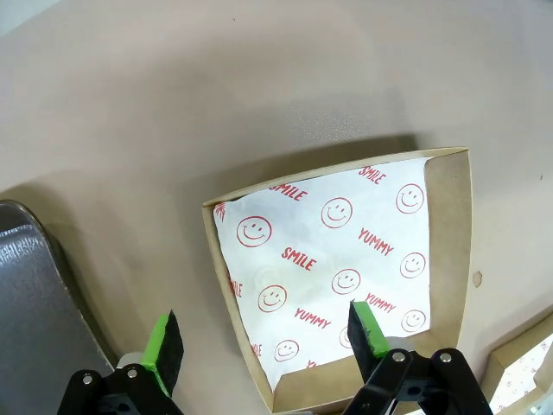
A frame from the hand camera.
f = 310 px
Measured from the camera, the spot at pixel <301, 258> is 0.177 m away.
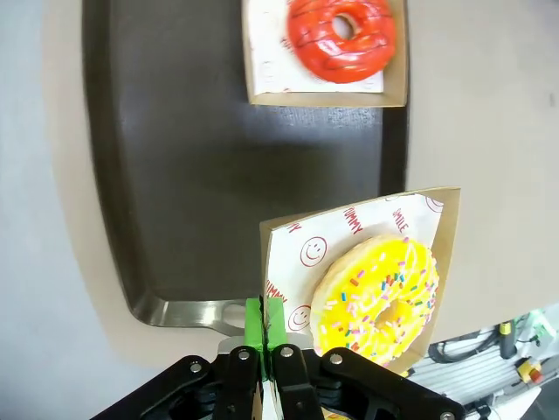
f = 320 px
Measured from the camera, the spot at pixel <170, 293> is 0.338 m away.
